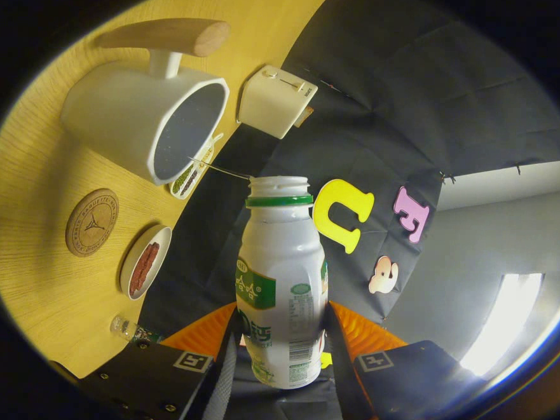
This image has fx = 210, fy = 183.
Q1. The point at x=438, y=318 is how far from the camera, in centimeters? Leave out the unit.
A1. 126.9

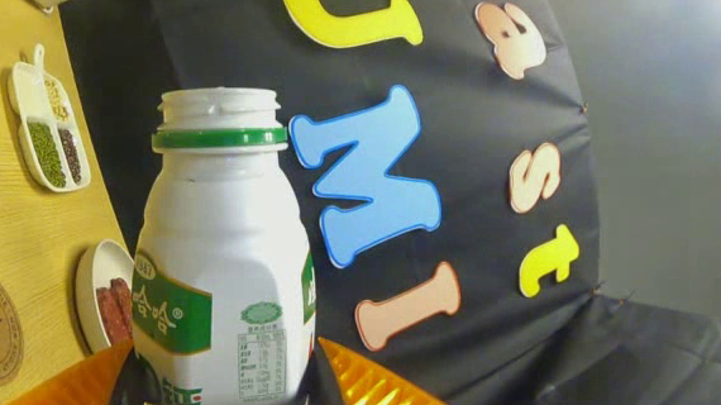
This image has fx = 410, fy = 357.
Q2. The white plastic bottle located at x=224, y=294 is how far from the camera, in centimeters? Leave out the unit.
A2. 9.7

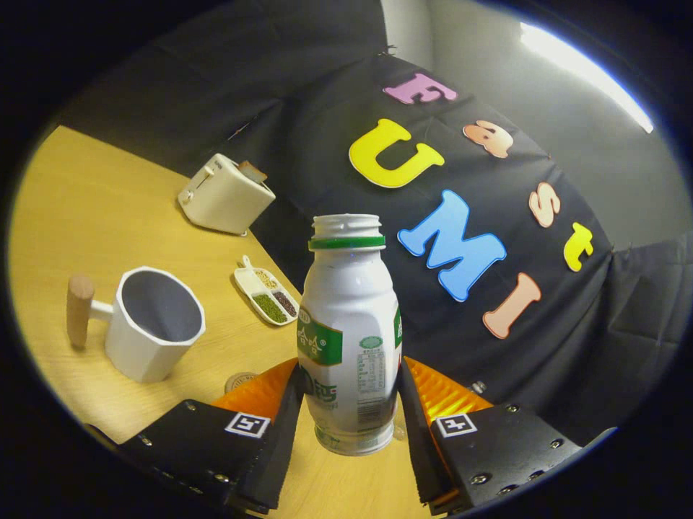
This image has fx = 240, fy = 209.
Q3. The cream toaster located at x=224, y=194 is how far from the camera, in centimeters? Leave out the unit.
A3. 51.0

